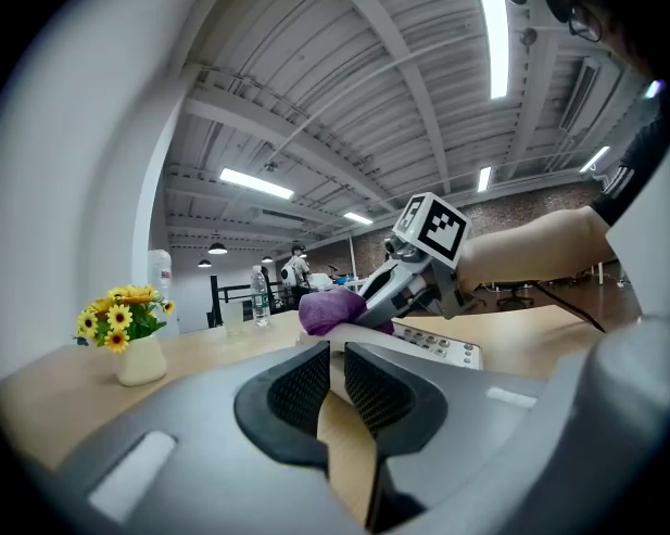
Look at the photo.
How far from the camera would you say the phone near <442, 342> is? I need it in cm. 18.7 centimeters
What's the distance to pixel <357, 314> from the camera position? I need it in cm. 20.3 centimeters
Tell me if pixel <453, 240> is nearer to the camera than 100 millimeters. nope
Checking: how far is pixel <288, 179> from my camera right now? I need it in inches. 121.3 inches
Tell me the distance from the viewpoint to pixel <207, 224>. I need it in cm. 387.6 centimeters
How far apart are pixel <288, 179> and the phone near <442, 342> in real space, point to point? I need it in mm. 3648 millimeters
